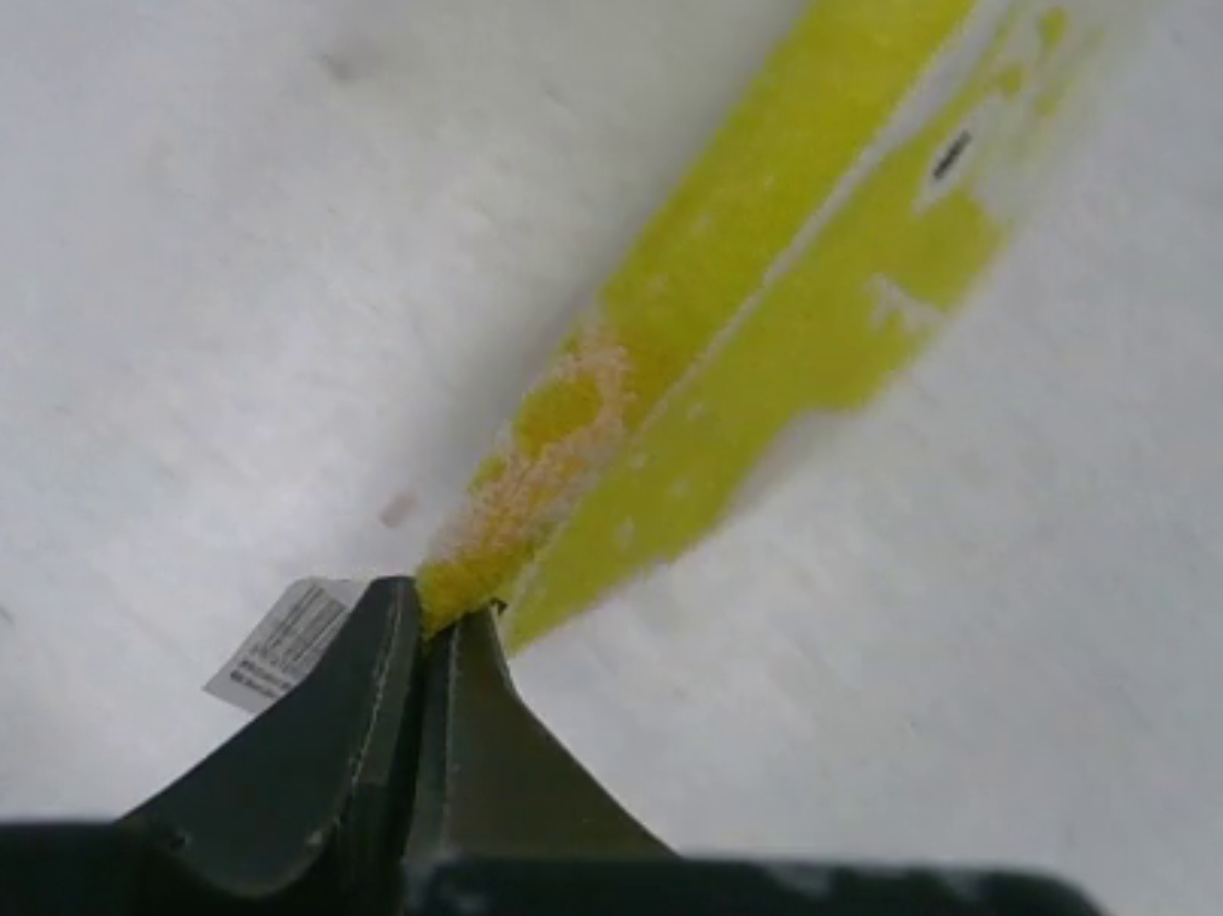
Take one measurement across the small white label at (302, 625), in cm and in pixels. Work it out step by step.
Actual size ≈ 5.1 cm
Edge pixels: (235, 706), (340, 580)
Size in pixels = √((340 − 235)² + (706 − 580)²) = 164 px
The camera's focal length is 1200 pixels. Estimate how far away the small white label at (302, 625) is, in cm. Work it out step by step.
Distance = focal length × actual size ÷ size in pixels = 1200 × 5.1 ÷ 164 = 37.3 cm
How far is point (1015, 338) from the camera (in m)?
0.347
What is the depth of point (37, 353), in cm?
34.8
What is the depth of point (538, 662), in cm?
36.0
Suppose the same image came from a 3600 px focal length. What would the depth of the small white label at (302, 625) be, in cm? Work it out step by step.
Distance = focal length × actual size ÷ size in pixels = 3600 × 5.1 ÷ 164 = 112.0 cm
